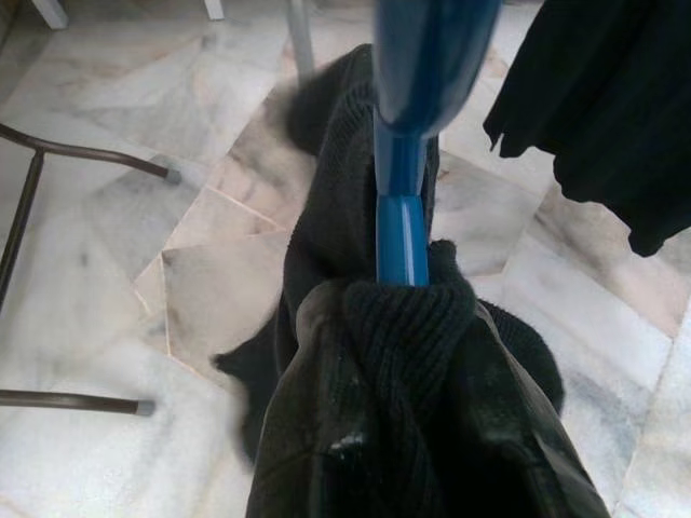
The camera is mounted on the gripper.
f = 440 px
Question: camera to point (x=214, y=457) longer than camera to the black knitted garment seen at (x=367, y=323)? True or false?
Answer: true

Question: Who's closer to the camera, point (x=204, y=62) or point (x=146, y=411)? Tell me briefly.
Answer: Looking at point (x=204, y=62) and point (x=146, y=411), what sits nearer the lens is point (x=146, y=411).

Question: What's the distance to point (x=176, y=108) from the camera position, in cm? Tell me briefly.
Answer: Point (x=176, y=108) sits 96.8 cm from the camera.

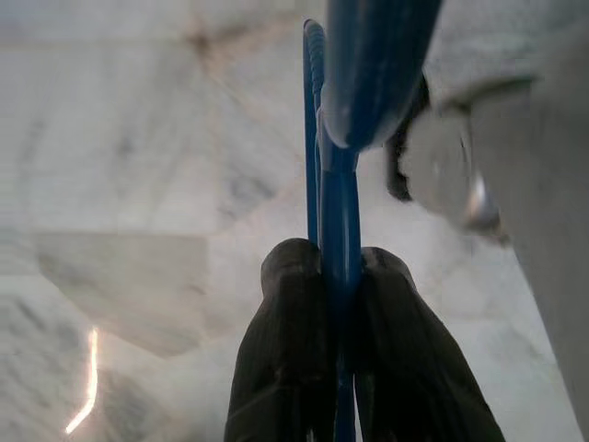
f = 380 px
Question: camera to point (x=30, y=304) longer than camera to point (x=337, y=264)? True or false?
Answer: true

Question: Who's closer to the camera, point (x=361, y=400) or point (x=454, y=297)? Tell me briefly.
Answer: Looking at point (x=361, y=400) and point (x=454, y=297), what sits nearer the lens is point (x=361, y=400).

Question: What's the distance to point (x=450, y=294) from the camera position, in cm? Tell me briefly.
Answer: Point (x=450, y=294) sits 62.8 cm from the camera.

